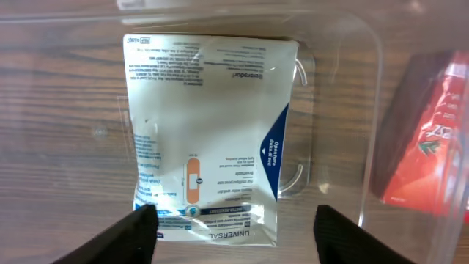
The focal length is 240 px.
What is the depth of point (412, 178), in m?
0.137
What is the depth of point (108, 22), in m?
0.151
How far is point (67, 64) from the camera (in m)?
0.160
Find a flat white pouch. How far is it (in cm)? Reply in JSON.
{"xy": [209, 116], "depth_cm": 11.5}
